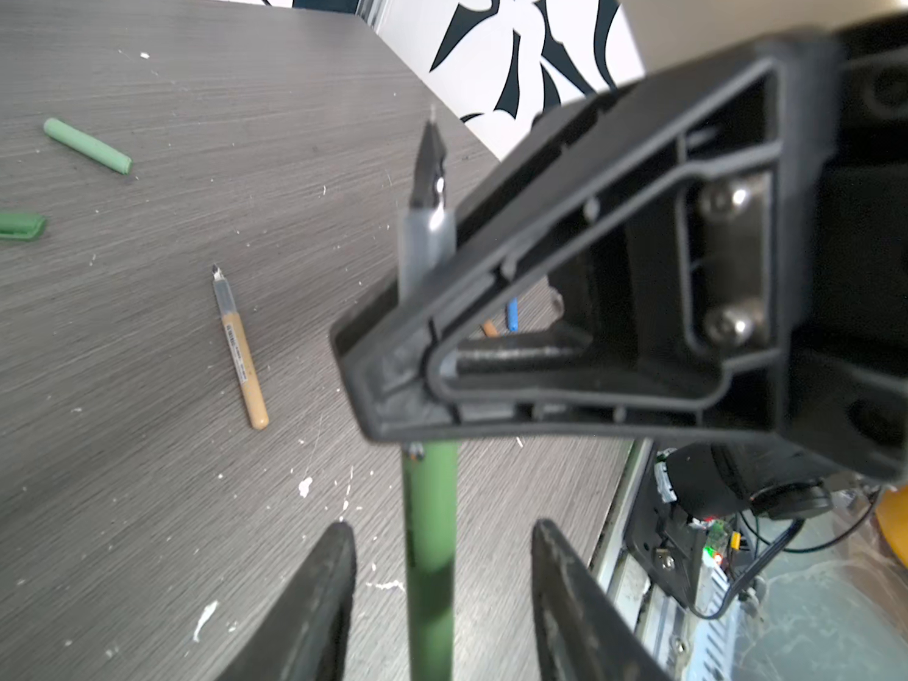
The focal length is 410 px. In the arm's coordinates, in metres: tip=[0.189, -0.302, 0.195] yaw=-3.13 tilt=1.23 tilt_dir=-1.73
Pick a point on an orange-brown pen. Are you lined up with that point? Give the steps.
Orange-brown pen: pixel (230, 317)
Spot straight below the gripper: (434, 548)
Error right in the image ≈ -0.078 m
Error up in the image ≈ 0.166 m
Image right, in the arm's axes = (cos(yaw), sin(yaw)) = (cos(-3.13), sin(-3.13)) = (-1.000, -0.012)
Image up, in the arm's axes = (-sin(yaw), cos(yaw)) = (0.012, -1.000)
Move = error right × image right + error up × image up = -0.078 × (-1.000, -0.012) + 0.166 × (0.012, -1.000) = (0.080, -0.165) m
Target = tip + move = (0.189, -0.302) + (0.080, -0.165) = (0.269, -0.467) m
Length of the move = √(0.080² + (-0.165)²) = 0.183 m
Lined up (within 0.02 m)? 0.183 ≥ 0.02, so no
